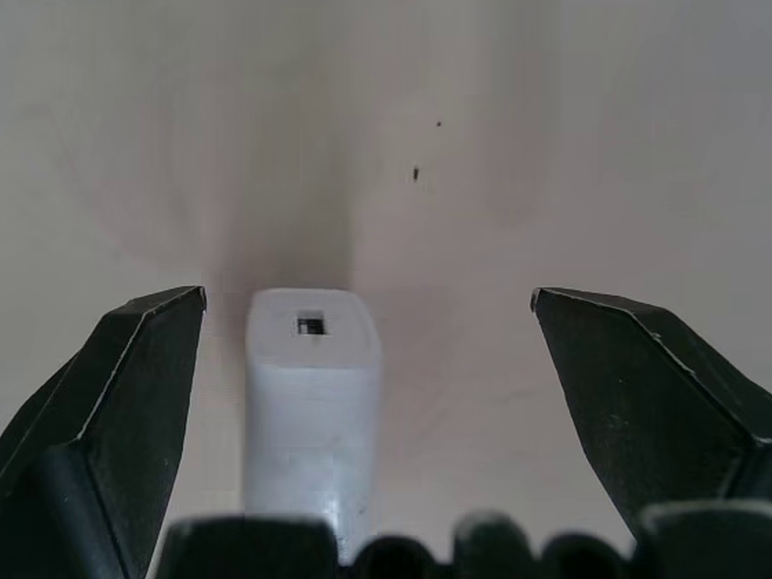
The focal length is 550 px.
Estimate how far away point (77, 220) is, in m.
0.115
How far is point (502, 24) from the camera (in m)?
0.115
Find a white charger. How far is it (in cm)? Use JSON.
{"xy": [313, 339], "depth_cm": 10.2}
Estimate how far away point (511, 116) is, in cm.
12.0
